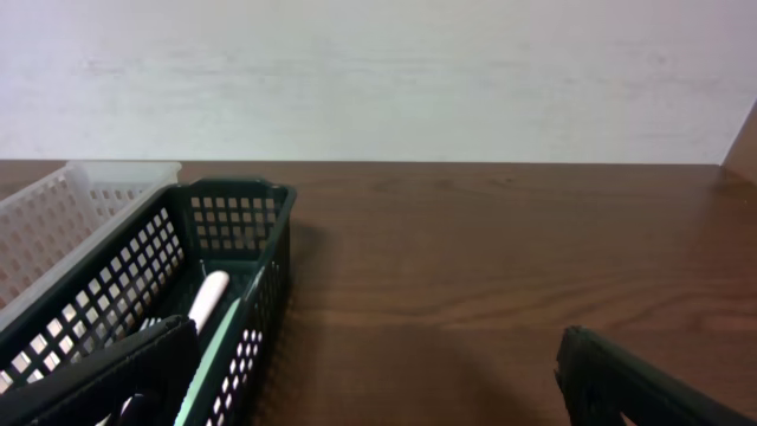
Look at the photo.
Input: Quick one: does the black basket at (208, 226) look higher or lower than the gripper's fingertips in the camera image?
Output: Higher.
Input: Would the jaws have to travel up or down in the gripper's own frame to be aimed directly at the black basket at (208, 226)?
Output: down
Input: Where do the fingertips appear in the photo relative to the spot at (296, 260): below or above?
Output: Below.
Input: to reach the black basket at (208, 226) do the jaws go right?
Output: No.
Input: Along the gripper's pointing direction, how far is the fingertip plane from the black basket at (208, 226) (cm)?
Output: 26.2
